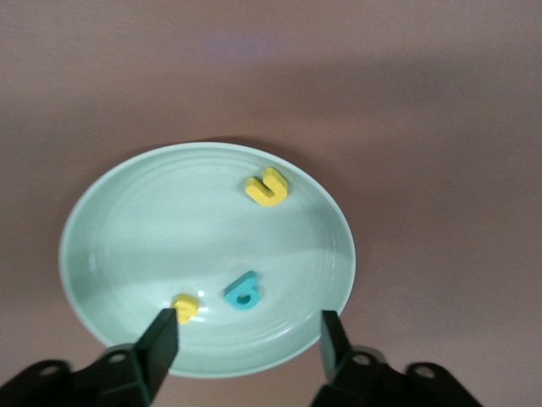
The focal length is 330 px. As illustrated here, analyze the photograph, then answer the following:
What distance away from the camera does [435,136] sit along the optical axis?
22.0cm

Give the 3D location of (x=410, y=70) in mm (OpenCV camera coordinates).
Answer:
(84, -82, 200)

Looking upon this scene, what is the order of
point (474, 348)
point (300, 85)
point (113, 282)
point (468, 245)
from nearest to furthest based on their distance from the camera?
point (300, 85), point (113, 282), point (468, 245), point (474, 348)

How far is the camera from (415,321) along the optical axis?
0.974 ft

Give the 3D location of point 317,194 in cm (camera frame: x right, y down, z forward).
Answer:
(2.8, -0.7, 21.2)

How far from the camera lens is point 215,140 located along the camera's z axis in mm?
208

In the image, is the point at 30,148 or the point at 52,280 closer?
the point at 30,148

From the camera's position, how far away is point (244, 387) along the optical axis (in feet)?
1.04

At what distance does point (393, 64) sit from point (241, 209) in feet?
0.44

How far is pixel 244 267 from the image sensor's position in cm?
25.0

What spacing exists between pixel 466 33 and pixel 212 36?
0.491ft

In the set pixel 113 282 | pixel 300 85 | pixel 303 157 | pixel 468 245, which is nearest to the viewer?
pixel 300 85

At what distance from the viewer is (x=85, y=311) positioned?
22.9 cm

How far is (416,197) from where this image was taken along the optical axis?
0.786 feet

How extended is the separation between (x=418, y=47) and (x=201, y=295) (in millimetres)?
228

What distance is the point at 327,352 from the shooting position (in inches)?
5.22

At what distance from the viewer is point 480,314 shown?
0.30m

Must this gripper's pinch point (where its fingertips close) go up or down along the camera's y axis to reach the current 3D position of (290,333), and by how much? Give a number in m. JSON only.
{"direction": "down", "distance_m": 0.046}

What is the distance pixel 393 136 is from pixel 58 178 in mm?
220

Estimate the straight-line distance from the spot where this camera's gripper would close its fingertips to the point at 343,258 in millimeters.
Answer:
96

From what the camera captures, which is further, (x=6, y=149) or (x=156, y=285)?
(x=156, y=285)

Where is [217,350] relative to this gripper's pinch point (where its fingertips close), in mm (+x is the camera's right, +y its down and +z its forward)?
(-36, 64, 113)

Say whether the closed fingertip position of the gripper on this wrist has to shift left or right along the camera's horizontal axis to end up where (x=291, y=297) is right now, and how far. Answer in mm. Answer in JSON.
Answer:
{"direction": "right", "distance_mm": 26}

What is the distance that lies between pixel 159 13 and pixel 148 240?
14.3 centimetres

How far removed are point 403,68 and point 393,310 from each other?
200mm

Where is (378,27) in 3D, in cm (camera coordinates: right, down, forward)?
(6.1, -10.2, 18.8)
